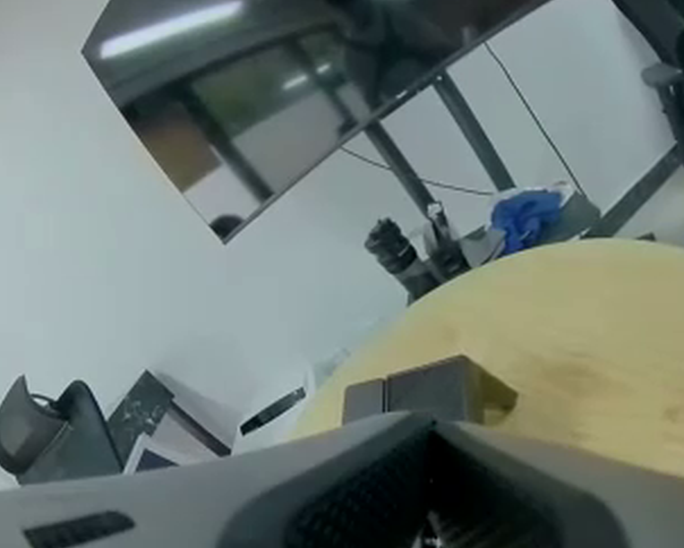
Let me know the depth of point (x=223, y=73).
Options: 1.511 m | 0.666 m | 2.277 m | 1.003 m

0.666 m

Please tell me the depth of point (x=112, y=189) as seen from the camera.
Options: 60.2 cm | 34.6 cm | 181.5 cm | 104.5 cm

104.5 cm

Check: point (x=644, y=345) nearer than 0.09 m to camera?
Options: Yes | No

No

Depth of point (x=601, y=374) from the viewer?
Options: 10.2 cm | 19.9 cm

19.9 cm

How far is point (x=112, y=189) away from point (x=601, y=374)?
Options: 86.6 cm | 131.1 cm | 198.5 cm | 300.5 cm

131.1 cm

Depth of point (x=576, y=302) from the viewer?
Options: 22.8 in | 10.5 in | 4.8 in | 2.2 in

10.5 in

